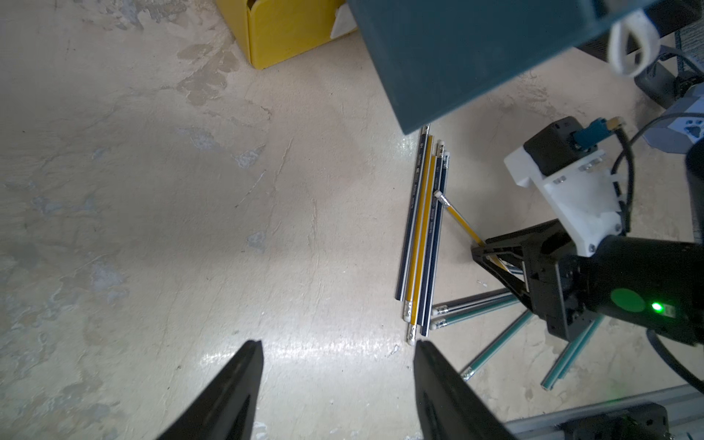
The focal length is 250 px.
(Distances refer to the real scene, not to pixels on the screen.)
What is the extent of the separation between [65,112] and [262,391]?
0.24 metres

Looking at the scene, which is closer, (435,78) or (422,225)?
(435,78)

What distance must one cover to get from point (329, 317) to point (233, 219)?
116 millimetres

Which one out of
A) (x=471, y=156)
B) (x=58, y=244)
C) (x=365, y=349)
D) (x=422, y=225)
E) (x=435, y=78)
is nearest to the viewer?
(x=435, y=78)

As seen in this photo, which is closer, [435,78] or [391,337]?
[435,78]

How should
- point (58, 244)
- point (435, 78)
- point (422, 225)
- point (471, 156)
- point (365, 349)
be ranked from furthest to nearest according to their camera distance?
point (471, 156) > point (422, 225) > point (365, 349) > point (58, 244) > point (435, 78)

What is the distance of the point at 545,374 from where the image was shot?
0.30 metres

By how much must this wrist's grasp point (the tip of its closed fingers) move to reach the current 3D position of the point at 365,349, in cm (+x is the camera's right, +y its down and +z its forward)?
(2.1, 6.9, 13.7)

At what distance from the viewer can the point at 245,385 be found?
0.07 meters

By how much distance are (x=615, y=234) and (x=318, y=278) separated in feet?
0.75

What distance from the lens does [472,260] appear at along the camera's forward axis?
0.909 ft

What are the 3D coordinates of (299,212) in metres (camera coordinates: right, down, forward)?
(-0.038, -0.002, 0.222)

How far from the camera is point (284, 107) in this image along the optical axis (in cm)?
22.3

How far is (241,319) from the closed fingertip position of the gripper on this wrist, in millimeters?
138

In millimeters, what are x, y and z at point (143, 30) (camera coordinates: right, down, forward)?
(-160, -139, 198)

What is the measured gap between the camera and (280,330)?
0.21 m

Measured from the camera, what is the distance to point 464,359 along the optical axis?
0.870 ft

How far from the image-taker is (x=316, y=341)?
219 mm

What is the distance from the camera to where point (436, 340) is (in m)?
0.26

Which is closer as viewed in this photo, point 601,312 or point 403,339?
point 601,312

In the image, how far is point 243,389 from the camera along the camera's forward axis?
6.9 centimetres

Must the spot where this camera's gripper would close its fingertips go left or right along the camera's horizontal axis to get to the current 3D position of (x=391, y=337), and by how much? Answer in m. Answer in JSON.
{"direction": "right", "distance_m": 0.048}

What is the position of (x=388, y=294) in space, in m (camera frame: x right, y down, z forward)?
(0.045, 0.074, 0.243)

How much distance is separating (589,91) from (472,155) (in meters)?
0.25

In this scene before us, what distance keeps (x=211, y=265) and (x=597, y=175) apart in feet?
0.98

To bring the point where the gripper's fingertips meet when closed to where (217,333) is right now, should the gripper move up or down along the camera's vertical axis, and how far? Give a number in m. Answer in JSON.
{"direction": "down", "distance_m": 0.038}

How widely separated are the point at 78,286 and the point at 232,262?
100 mm
